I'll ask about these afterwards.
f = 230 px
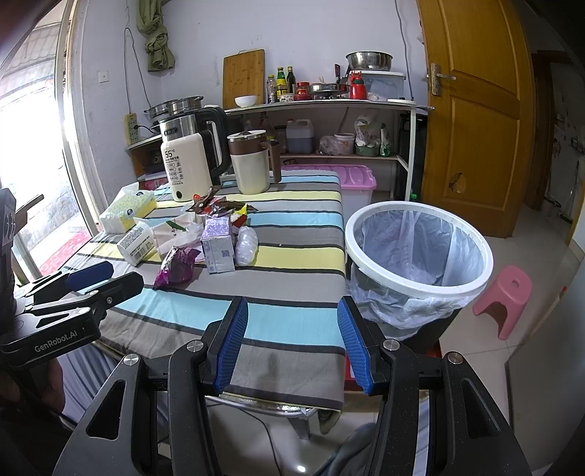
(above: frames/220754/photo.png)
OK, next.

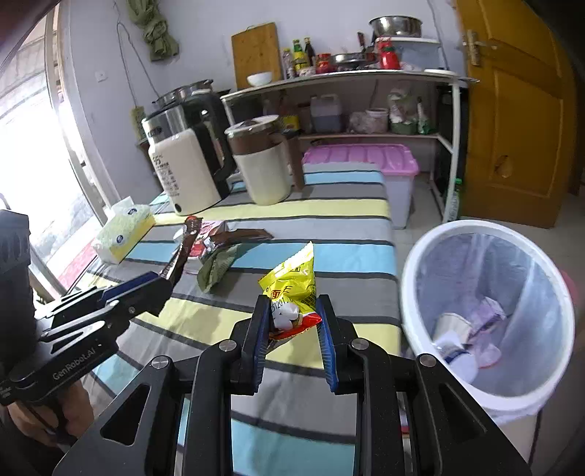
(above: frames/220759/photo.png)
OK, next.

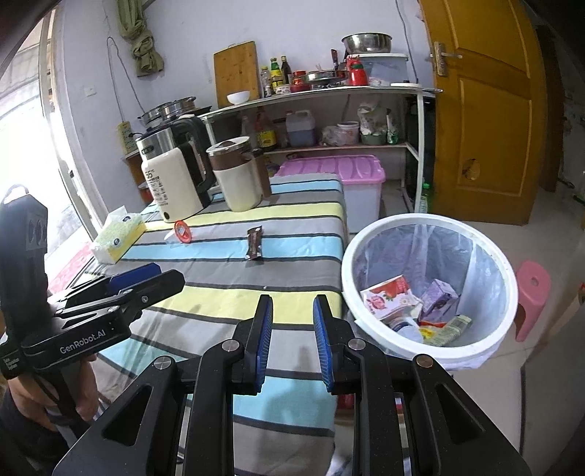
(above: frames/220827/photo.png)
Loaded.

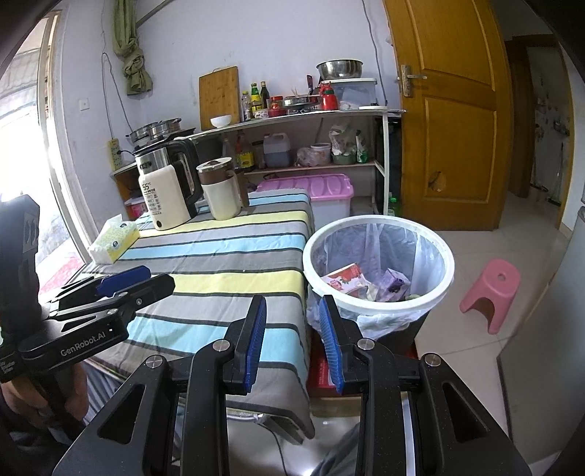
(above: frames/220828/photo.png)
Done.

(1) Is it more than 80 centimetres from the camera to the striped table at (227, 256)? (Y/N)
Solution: N.
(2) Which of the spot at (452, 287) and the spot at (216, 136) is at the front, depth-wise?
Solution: The spot at (452, 287).
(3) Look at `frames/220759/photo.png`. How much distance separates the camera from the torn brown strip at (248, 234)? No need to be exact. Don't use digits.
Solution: Twenty-eight centimetres.
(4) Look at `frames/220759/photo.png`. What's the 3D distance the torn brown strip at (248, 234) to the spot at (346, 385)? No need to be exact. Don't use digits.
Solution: Twenty-four centimetres.
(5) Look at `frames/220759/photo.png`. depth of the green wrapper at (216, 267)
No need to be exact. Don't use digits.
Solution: Twenty-six centimetres.
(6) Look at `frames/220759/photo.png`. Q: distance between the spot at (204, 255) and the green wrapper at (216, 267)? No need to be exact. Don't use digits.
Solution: Two centimetres.
